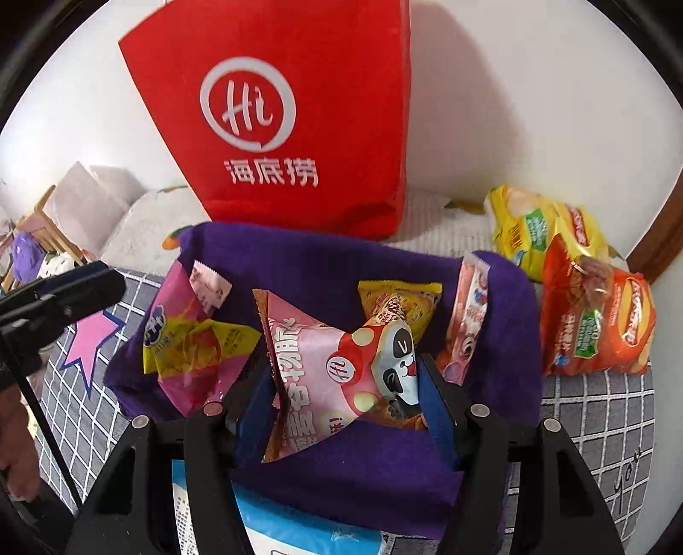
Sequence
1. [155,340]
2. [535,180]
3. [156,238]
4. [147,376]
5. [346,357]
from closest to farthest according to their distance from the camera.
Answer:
[346,357] < [155,340] < [147,376] < [535,180] < [156,238]

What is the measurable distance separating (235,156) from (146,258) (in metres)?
0.225

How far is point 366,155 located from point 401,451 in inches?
8.52

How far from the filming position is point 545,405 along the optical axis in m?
0.162

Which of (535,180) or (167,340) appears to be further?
(535,180)

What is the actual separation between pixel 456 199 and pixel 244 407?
32.1 cm

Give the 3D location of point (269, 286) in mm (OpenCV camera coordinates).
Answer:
(-72, -4, 237)

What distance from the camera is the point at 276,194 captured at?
0.740ft

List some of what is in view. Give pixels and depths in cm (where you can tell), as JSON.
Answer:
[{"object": "panda", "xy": [342, 367], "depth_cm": 9.6}, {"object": "yellow packet", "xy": [406, 303]}, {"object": "orange crisp bag", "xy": [598, 325]}, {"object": "yellow crisp bag", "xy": [538, 226], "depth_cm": 19.6}, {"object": "tall red paper bag", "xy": [299, 107], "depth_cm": 14.3}, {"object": "slim pink sachet", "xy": [470, 308], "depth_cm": 17.3}]

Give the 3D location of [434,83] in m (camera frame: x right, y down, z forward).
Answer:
(0.090, -0.211, 0.195)

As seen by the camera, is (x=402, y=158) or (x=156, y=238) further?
(x=156, y=238)

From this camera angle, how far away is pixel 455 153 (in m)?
0.259

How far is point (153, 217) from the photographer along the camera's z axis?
1.114 feet

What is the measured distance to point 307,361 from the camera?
0.097 m

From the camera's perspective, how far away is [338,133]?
159 millimetres

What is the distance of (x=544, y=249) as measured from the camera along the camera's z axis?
19.4cm

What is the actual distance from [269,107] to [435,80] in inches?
6.86

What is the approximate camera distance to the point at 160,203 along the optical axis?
357 mm
